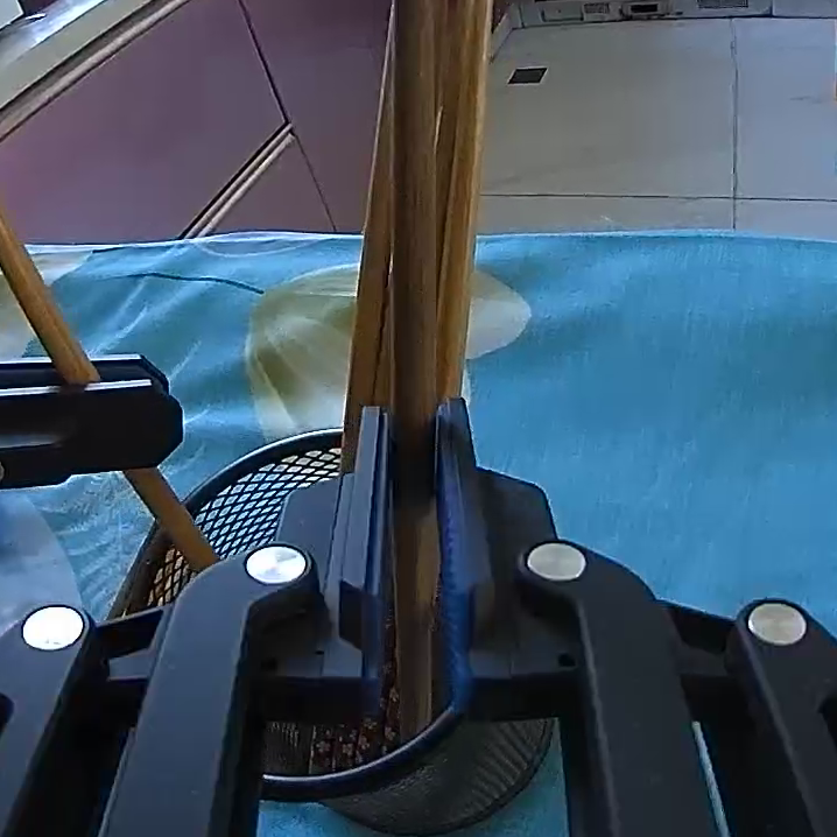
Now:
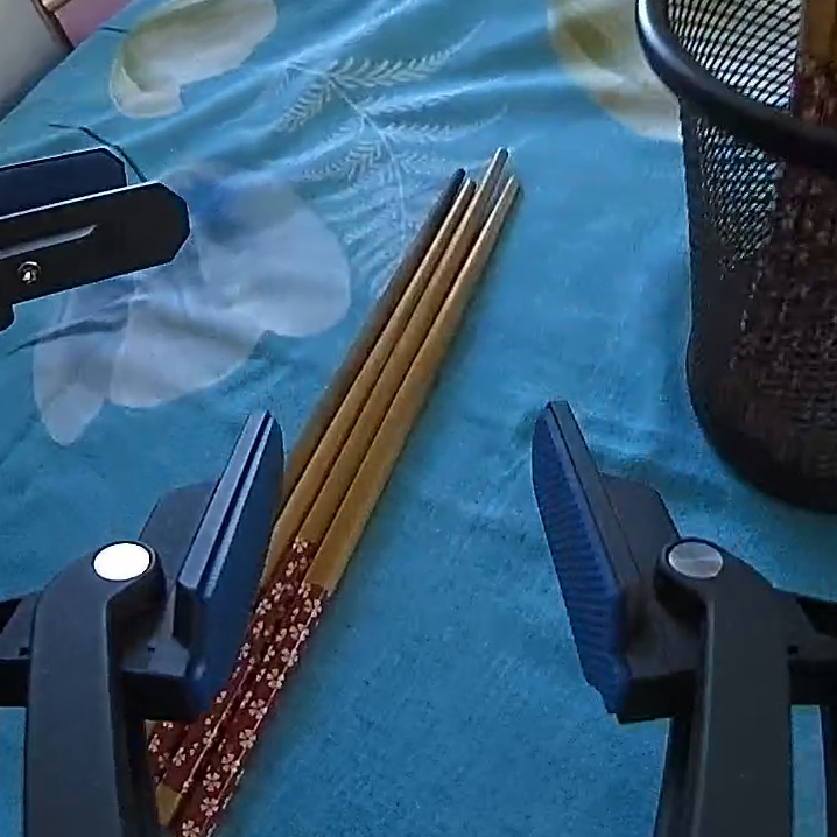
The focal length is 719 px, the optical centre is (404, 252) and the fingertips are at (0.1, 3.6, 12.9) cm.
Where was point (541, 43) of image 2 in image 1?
[240, 373]
